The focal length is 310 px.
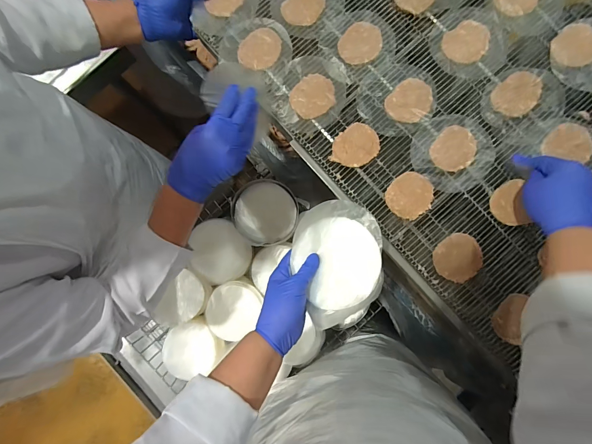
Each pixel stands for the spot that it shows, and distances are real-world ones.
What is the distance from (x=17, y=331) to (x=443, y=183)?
574 mm

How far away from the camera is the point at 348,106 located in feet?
1.655

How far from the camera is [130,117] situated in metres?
1.055

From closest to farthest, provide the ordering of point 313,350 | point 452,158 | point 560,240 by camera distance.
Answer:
1. point 560,240
2. point 452,158
3. point 313,350

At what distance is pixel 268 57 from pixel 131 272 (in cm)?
39.4

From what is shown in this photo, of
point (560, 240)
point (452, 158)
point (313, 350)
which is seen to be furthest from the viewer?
point (313, 350)

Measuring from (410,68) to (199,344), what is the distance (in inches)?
27.35

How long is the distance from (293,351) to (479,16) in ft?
2.343

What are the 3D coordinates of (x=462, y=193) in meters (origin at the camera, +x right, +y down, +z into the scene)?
(0.259, -0.044, 0.484)

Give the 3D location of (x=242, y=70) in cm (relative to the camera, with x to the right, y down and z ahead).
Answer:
(-8.7, -24.6, 51.0)

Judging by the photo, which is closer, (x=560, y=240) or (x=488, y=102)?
(x=560, y=240)

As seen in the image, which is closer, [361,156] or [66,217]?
[66,217]

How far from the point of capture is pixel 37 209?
1.129 ft

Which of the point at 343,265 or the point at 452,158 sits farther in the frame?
the point at 452,158

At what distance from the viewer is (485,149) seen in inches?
18.95

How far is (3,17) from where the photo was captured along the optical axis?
45.2cm

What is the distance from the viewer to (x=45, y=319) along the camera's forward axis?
35.5 cm

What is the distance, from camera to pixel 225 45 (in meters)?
0.525

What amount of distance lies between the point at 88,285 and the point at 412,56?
0.593 m

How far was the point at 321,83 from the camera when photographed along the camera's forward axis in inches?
19.83

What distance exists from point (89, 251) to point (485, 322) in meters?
0.589

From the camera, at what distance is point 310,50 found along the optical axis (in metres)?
0.515

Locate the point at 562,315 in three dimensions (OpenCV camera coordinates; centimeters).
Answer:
(26.6, 9.4, 30.9)
